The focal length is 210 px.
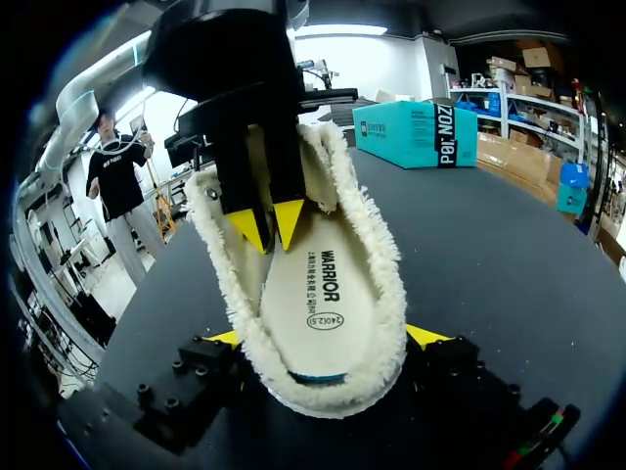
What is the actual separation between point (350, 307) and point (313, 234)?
6.8 centimetres

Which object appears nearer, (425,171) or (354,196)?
(354,196)

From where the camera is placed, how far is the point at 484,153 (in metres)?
0.588

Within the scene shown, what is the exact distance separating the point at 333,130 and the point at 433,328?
5.29 inches

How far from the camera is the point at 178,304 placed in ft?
0.500

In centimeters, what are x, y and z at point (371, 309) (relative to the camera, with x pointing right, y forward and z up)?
(2.0, 8.7, -2.7)

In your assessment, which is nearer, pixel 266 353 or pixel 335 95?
pixel 266 353

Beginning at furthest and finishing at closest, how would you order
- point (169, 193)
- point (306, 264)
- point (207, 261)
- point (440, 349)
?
point (169, 193) → point (207, 261) → point (306, 264) → point (440, 349)

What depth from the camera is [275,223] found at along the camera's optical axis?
153 millimetres

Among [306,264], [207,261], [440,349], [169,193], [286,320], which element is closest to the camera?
[440,349]

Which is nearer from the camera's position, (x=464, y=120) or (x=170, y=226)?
(x=464, y=120)

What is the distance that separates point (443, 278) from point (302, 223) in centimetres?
11.7

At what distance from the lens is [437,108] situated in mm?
299

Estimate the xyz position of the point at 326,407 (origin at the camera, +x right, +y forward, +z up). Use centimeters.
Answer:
(0.0, 6.0, -5.9)

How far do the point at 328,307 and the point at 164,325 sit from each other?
0.153m

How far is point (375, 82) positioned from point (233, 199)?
12.328ft

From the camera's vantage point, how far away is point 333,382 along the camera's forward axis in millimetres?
65

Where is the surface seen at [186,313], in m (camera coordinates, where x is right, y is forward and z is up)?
(-0.121, 0.142, -0.055)

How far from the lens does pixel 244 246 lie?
0.138 m

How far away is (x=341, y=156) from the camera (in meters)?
0.106

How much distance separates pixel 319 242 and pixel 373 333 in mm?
77

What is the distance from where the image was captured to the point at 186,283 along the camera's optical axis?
17.6 cm

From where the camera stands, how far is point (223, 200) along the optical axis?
12.1cm
